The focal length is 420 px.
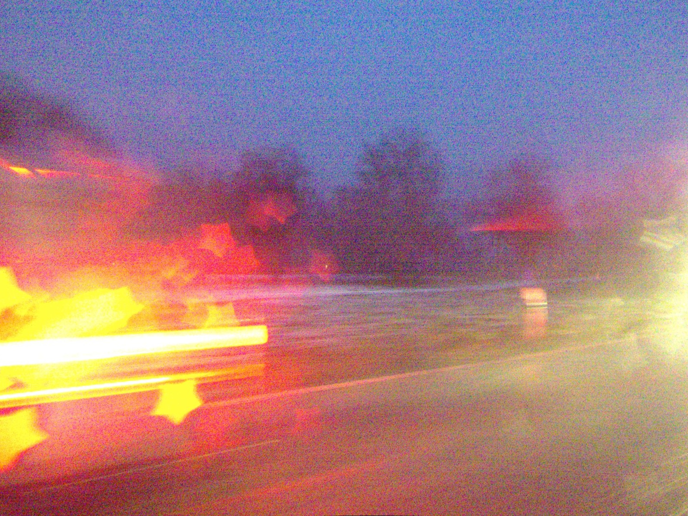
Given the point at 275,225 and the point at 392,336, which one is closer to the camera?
the point at 275,225

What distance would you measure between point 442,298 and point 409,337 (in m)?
7.05

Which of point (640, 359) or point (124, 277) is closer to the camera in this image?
point (124, 277)

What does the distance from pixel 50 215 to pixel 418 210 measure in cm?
2224

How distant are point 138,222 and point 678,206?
4671 cm

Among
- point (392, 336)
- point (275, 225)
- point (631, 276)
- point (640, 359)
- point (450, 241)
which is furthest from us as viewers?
point (450, 241)

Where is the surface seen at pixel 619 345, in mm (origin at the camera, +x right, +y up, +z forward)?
(5101, -1562, 7486)

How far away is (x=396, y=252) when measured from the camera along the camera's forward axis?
89.0 feet

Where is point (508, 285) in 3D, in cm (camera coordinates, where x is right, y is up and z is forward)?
(814, -129, 2046)

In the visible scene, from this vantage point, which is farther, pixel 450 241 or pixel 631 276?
pixel 450 241

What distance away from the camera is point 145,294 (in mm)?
2102

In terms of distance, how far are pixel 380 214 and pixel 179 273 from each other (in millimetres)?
22174

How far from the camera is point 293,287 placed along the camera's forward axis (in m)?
2.40

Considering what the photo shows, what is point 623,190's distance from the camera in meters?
24.8

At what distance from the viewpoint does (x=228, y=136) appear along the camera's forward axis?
2217 mm

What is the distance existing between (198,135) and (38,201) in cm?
74

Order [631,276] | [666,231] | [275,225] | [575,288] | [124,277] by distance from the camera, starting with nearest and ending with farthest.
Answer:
[124,277], [275,225], [575,288], [631,276], [666,231]

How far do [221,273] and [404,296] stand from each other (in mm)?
13996

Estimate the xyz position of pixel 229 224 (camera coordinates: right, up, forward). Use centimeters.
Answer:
(-61, 17, 235)

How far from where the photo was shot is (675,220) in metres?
37.0

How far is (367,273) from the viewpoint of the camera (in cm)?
3084

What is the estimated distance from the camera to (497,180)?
32856 millimetres

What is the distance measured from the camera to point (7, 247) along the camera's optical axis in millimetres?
1866
